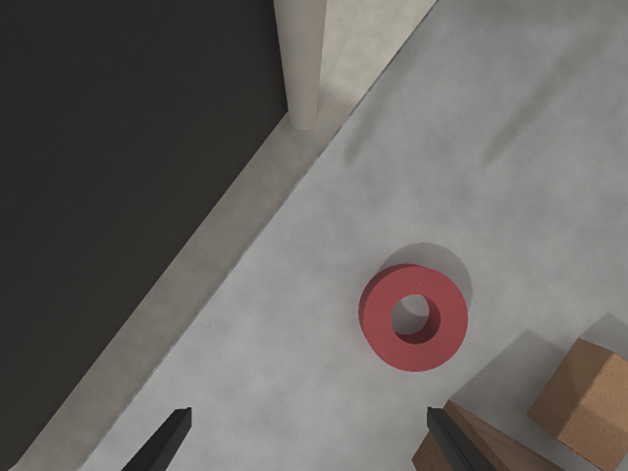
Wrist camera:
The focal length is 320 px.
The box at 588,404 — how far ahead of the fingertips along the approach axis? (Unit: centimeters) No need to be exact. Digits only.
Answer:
10
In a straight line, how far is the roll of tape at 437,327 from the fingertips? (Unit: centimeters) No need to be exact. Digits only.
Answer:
14
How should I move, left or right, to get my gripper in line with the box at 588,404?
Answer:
right
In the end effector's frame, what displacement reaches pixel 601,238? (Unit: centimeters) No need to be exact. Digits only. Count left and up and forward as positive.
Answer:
(-21, 5, 13)
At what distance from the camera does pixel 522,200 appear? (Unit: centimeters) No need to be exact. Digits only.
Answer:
22
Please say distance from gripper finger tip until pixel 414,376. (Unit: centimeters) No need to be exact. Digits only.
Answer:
15
